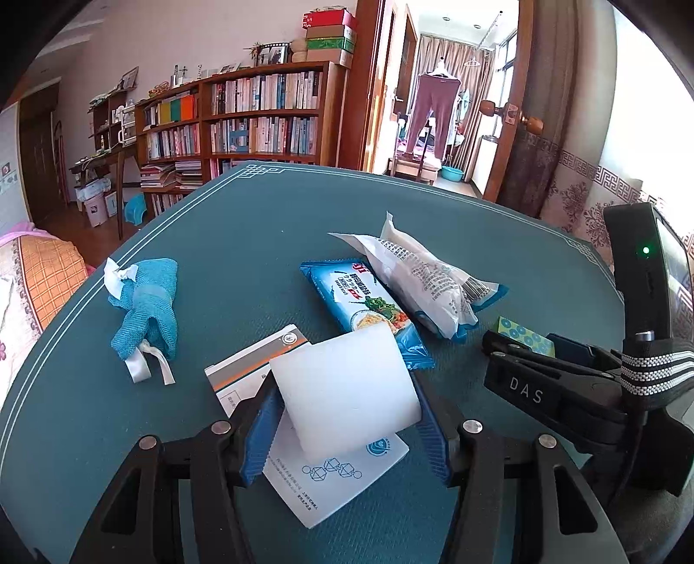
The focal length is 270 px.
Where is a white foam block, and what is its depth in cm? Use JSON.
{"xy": [348, 390], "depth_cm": 9.5}
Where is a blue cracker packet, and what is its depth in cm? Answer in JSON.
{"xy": [355, 296], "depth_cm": 18.4}
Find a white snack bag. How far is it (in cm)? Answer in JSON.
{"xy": [437, 292], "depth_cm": 16.6}
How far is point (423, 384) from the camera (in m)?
0.102
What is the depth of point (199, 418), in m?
0.129
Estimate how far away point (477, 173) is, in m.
3.358
